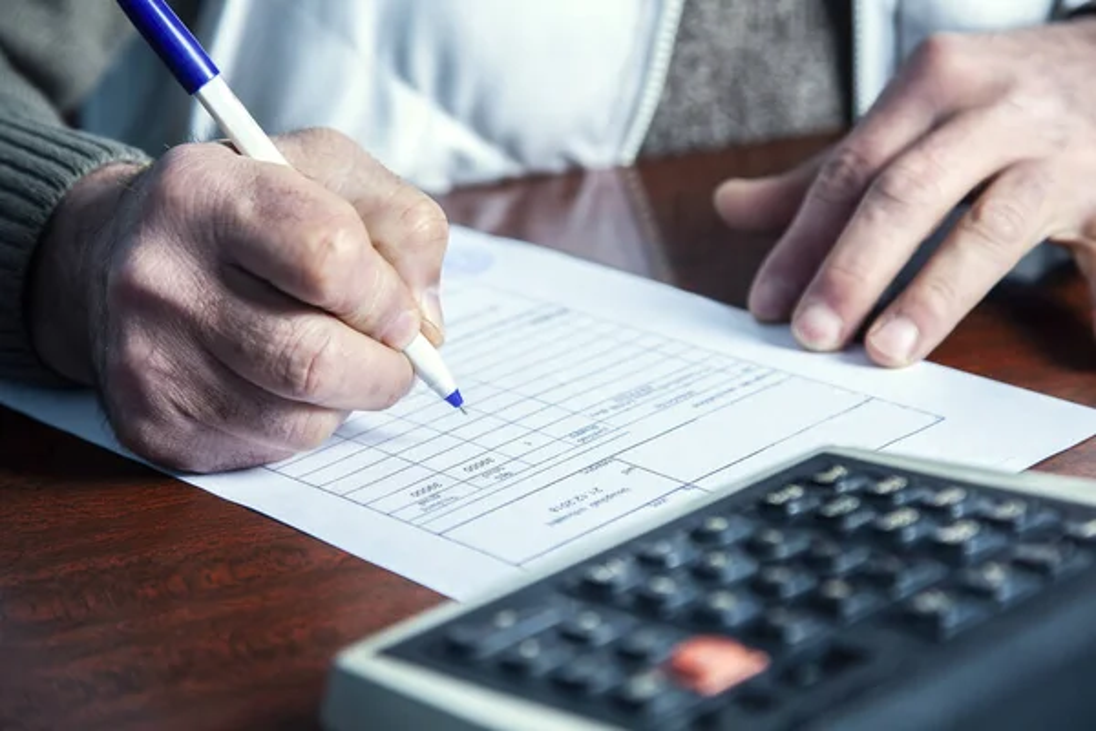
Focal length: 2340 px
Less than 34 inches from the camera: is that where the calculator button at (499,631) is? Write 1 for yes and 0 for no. 1
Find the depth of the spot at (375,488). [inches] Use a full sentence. The distance from the camera to the spot at (375,488) is 22.8 inches.
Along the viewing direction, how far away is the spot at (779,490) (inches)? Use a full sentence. The photo places the spot at (779,490) at a depth of 19.8 inches.
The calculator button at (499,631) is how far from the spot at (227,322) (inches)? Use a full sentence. A string stretched from the spot at (227,322) to the calculator button at (499,631) would measure 6.2 inches.
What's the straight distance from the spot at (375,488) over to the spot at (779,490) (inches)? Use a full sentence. Going straight from the spot at (375,488) to the spot at (779,490) covers 4.7 inches.
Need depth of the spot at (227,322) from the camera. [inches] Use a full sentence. The distance between the lens and the spot at (227,322) is 22.8 inches.
